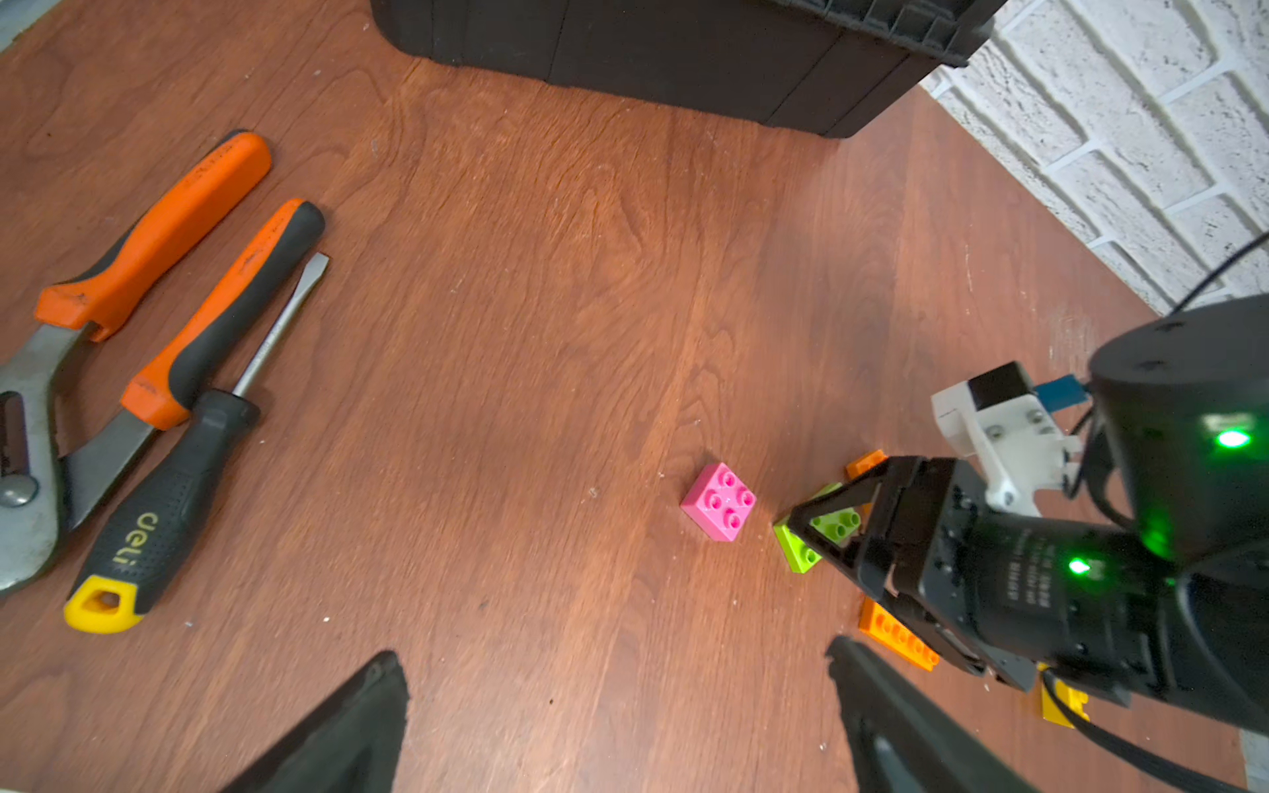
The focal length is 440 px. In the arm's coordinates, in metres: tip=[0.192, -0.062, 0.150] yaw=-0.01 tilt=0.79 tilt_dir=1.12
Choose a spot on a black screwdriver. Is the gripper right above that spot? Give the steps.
Black screwdriver: pixel (139, 554)
Spot straight below the gripper: (510, 579)
Offset right in the picture ≈ -0.134 m
Offset up in the picture ≈ 0.017 m
Picture right, in the arm's axes = (cos(yaw), sin(yaw)) = (cos(-0.01), sin(-0.01)) = (1.000, -0.010)
Picture up, in the arm's axes = (-sin(yaw), cos(yaw)) = (0.010, 1.000)
Move = offset right * picture right + offset up * picture up = -0.134 * (1.000, -0.010) + 0.017 * (0.010, 1.000) = (-0.134, 0.018) m
Goal = tip + move = (0.192, -0.062) + (-0.134, 0.018) = (0.058, -0.044) m
Length of the move = sqrt((-0.134)^2 + 0.018^2) = 0.135 m
Lined up (within 0.02 m)? 0.135 >= 0.02, so no
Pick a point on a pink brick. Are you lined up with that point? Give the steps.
Pink brick: pixel (720, 502)
Spot straight below the gripper: (510, 579)
Offset right in the picture ≈ 0.114 m
Offset up in the picture ≈ 0.036 m
Picture right, in the arm's axes = (cos(yaw), sin(yaw)) = (cos(-0.01), sin(-0.01)) = (1.000, -0.010)
Picture up, in the arm's axes = (-sin(yaw), cos(yaw)) = (0.010, 1.000)
Move = offset right * picture right + offset up * picture up = 0.114 * (1.000, -0.010) + 0.036 * (0.010, 1.000) = (0.114, 0.035) m
Goal = tip + move = (0.192, -0.062) + (0.114, 0.035) = (0.306, -0.027) m
Length of the move = sqrt(0.114^2 + 0.035^2) = 0.119 m
Lined up (within 0.02 m)? 0.119 >= 0.02, so no
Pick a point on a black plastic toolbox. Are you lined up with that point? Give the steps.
Black plastic toolbox: pixel (804, 64)
Spot straight below the gripper: (510, 579)
Offset right in the picture ≈ 0.172 m
Offset up in the picture ≈ 0.314 m
Picture right, in the arm's axes = (cos(yaw), sin(yaw)) = (cos(-0.01), sin(-0.01)) = (1.000, -0.010)
Picture up, in the arm's axes = (-sin(yaw), cos(yaw)) = (0.010, 1.000)
Move = offset right * picture right + offset up * picture up = 0.172 * (1.000, -0.010) + 0.314 * (0.010, 1.000) = (0.175, 0.312) m
Goal = tip + move = (0.192, -0.062) + (0.175, 0.312) = (0.367, 0.250) m
Length of the move = sqrt(0.175^2 + 0.312^2) = 0.358 m
Lined up (within 0.02 m)? 0.358 >= 0.02, so no
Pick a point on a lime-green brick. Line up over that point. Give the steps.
Lime-green brick: pixel (835, 524)
Spot straight below the gripper: (510, 579)
Offset right in the picture ≈ 0.205 m
Offset up in the picture ≈ 0.024 m
Picture right, in the arm's axes = (cos(yaw), sin(yaw)) = (cos(-0.01), sin(-0.01)) = (1.000, -0.010)
Picture up, in the arm's axes = (-sin(yaw), cos(yaw)) = (0.010, 1.000)
Move = offset right * picture right + offset up * picture up = 0.205 * (1.000, -0.010) + 0.024 * (0.010, 1.000) = (0.205, 0.022) m
Goal = tip + move = (0.192, -0.062) + (0.205, 0.022) = (0.397, -0.040) m
Length of the move = sqrt(0.205^2 + 0.022^2) = 0.206 m
Lined up before the move (within 0.02 m)? 0.206 >= 0.02, so no
